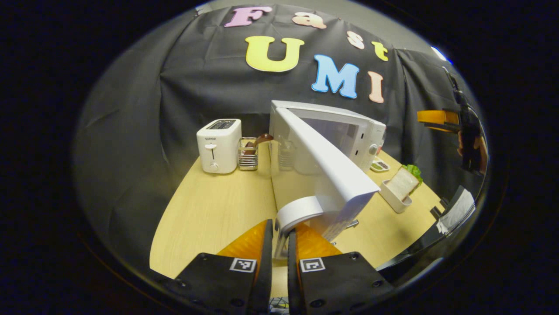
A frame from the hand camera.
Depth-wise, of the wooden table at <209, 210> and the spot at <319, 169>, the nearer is the spot at <319, 169>.
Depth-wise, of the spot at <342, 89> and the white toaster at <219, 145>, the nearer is the white toaster at <219, 145>.
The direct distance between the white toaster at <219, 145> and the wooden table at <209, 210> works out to 23.5 centimeters.
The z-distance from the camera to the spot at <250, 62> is 56.0 centimeters.
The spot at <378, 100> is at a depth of 79.2 centimeters.
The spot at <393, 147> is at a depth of 93.3 centimeters.
